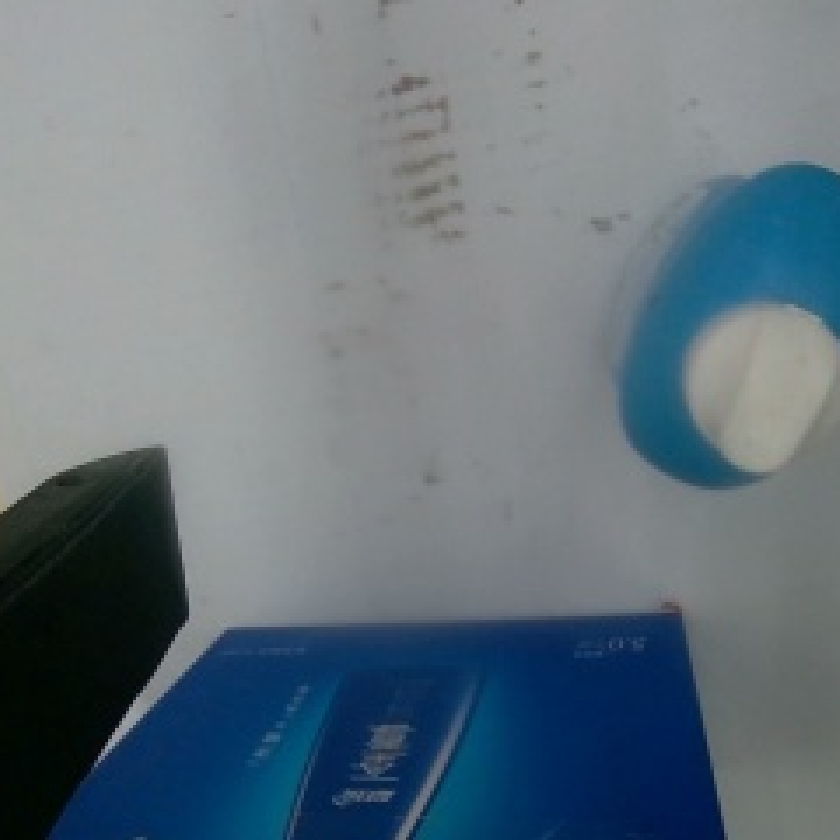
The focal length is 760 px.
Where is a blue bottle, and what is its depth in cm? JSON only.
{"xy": [768, 292], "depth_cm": 16.7}
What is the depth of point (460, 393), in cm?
36.3
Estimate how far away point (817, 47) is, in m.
0.302
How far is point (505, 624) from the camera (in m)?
0.384
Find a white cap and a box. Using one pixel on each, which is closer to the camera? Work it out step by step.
White cap: at (768, 376), depth ≈ 15.0 cm
Box: at (474, 729), depth ≈ 30.7 cm
Comparison: 15.0 < 30.7
Answer: white cap
